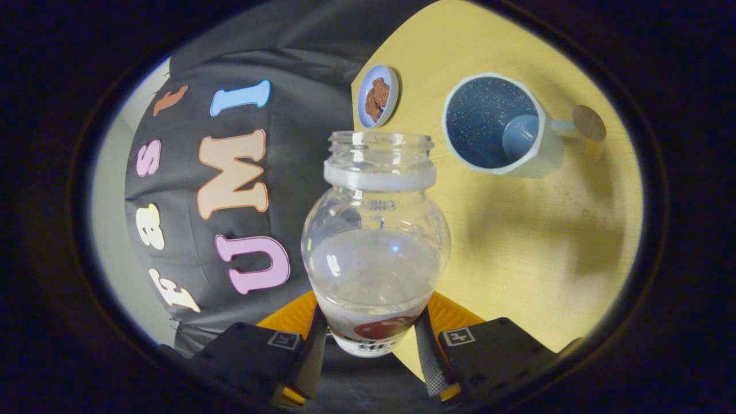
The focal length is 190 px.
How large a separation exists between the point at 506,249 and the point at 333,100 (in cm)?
77.3

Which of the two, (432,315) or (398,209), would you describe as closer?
(398,209)

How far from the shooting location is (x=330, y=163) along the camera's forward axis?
71 millimetres

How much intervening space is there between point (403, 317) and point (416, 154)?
85mm

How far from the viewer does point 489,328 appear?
2.45 inches

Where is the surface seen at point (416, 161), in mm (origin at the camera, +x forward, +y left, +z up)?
(65, -16, 22)

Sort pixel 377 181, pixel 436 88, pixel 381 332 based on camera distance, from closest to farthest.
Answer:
pixel 377 181, pixel 381 332, pixel 436 88

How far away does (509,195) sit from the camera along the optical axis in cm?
19.4

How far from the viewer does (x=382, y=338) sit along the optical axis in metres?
0.089

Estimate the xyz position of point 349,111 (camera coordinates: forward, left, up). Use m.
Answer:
(0.639, 0.092, 0.469)

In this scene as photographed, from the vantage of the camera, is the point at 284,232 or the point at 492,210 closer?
the point at 492,210

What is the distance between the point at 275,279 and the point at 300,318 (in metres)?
0.671

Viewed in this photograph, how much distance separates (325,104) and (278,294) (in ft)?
2.895

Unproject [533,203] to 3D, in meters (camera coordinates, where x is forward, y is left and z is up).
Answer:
(0.159, -0.187, 0.015)

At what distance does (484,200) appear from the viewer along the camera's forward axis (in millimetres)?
233

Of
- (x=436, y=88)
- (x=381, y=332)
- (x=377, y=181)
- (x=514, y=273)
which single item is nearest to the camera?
(x=377, y=181)

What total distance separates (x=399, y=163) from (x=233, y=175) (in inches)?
27.43

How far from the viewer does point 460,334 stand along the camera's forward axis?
63 mm

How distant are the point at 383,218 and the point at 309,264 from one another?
0.041 meters

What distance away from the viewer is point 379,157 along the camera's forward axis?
0.063m

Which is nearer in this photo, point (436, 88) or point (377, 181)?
point (377, 181)

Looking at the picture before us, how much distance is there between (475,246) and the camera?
253mm

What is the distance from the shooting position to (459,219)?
0.279 metres
